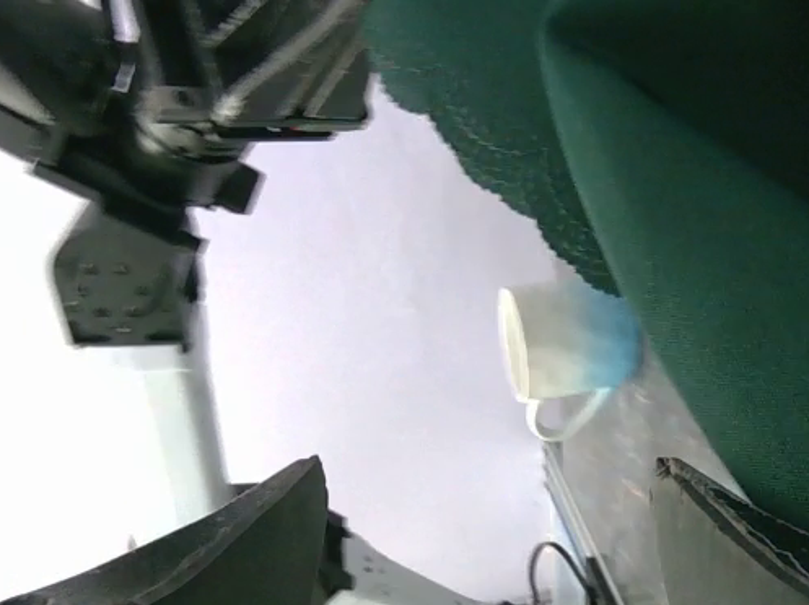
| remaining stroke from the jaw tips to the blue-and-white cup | 26 centimeters |
